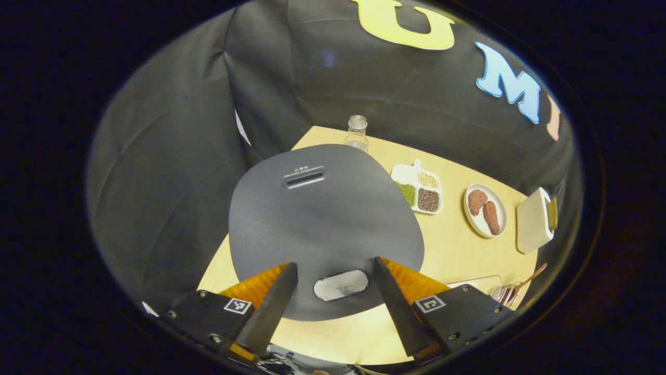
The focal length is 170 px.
Query: Okay, how far behind the point at (255,220) does the point at (465,163) sit?
A: 36.8 centimeters
B: 68.5 centimeters
Result: A: 36.8 centimeters
Query: Depth order question: does the point at (222,123) come after the point at (452,199) going away from the camera?
A: Yes
B: No
Result: A: Yes
Query: Determine whether the point at (446,259) is positioned at a distance of less than 65 centimeters from the camera.
A: No
B: Yes
Result: B: Yes
Query: The point at (285,130) — depth?
A: 72.3 centimeters
B: 133.2 centimeters
Result: A: 72.3 centimeters
Query: From this vantage point, how far off is the point at (285,227)?
A: 18.6 centimeters
B: 8.9 centimeters
Result: A: 18.6 centimeters
Query: Any idea how far the point at (285,130) is from the point at (452,199)?
A: 153.8 centimeters
B: 76.6 centimeters
Result: B: 76.6 centimeters
